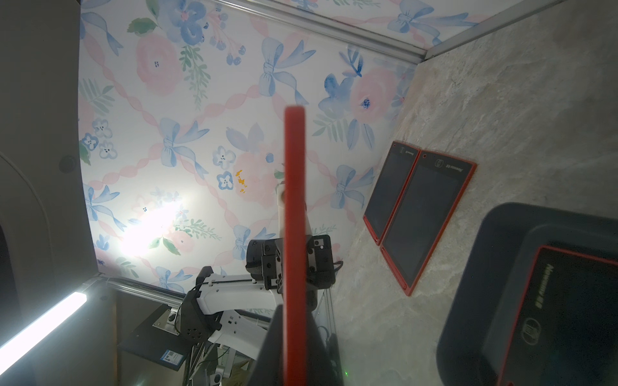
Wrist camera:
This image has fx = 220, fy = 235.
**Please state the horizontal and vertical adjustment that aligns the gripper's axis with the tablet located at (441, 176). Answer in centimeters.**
Right: 22 centimeters, then down: 4 centimeters

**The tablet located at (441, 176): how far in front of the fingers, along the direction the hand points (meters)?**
0.25 meters

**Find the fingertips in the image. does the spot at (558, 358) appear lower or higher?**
Lower

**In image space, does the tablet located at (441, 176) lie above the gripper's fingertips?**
Yes

